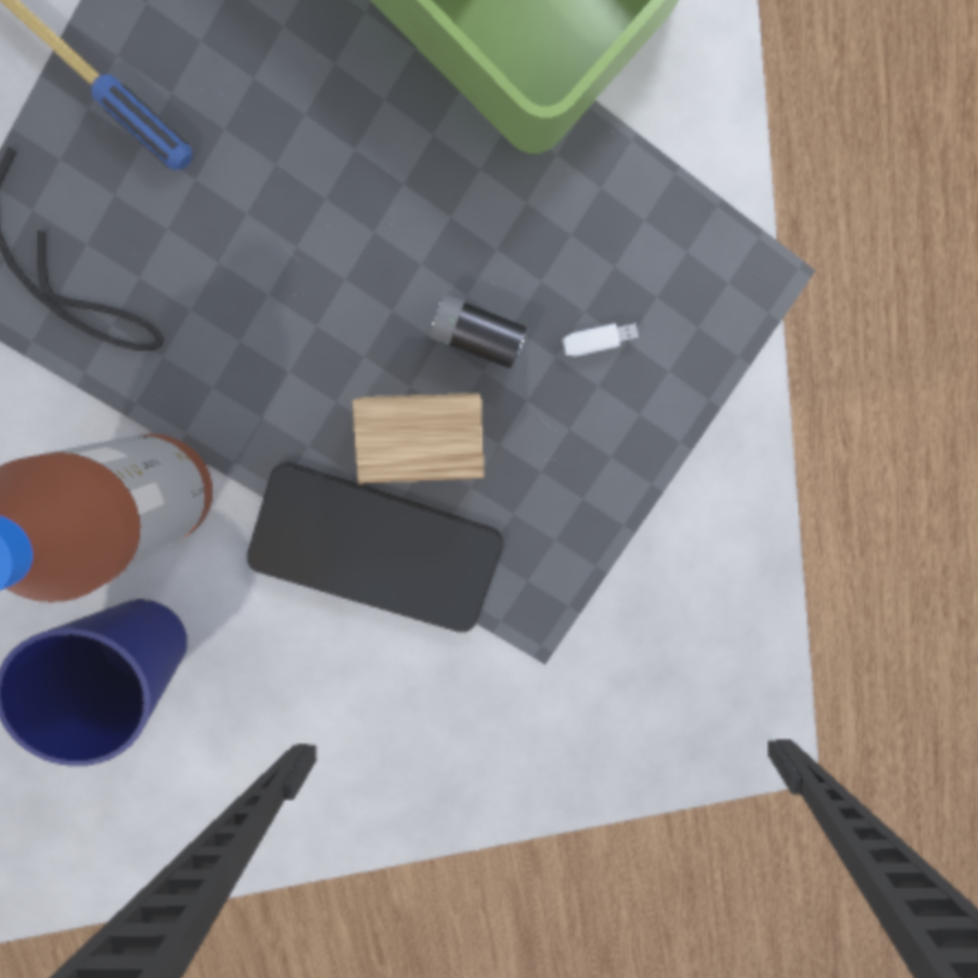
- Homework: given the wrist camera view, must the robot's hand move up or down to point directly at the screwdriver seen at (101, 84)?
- up
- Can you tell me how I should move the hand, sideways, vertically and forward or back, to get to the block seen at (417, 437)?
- 0.07 m to the left / 0.06 m up / 0.23 m forward
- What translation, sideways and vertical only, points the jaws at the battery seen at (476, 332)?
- 0.03 m to the left / 0.11 m up
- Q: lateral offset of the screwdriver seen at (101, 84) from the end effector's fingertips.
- 0.23 m to the left
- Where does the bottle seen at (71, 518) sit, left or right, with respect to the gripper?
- left
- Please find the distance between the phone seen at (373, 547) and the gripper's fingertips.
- about 0.28 m
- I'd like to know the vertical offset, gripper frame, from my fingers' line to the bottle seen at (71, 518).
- 0.03 m up
